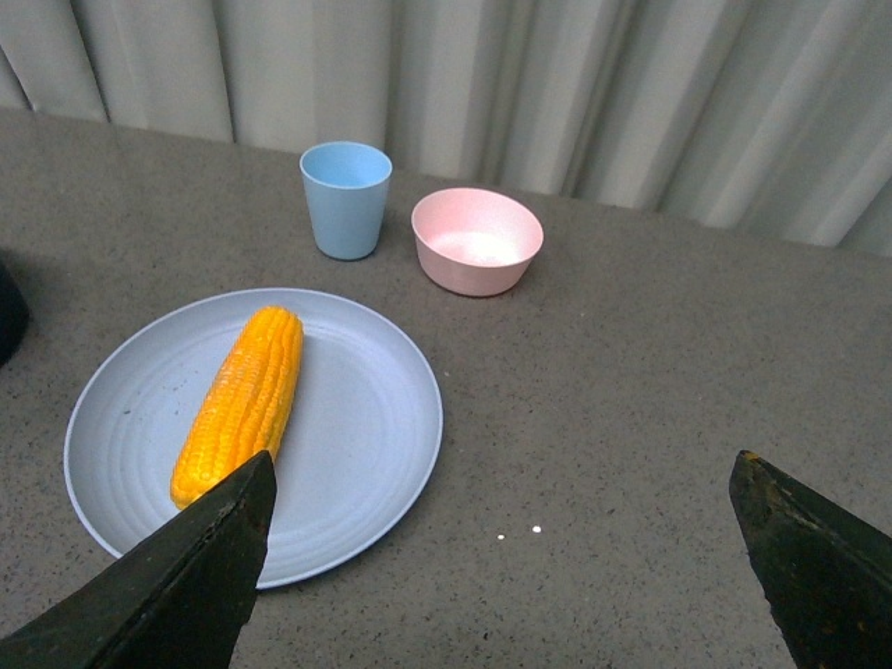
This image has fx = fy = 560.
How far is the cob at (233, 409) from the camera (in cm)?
32.8
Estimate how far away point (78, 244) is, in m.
0.476
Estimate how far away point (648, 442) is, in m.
0.403
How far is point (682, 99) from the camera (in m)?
0.566
